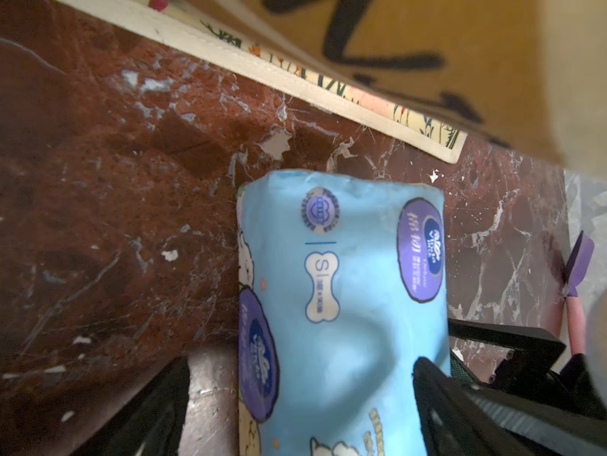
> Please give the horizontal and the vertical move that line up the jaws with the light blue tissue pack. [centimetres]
To point right at the light blue tissue pack, I need to shift 1.5 cm to the right and 3.0 cm up.
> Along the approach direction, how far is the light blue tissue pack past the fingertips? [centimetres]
Measured along the approach axis, the fingertips are short of the light blue tissue pack by 1.3 cm.
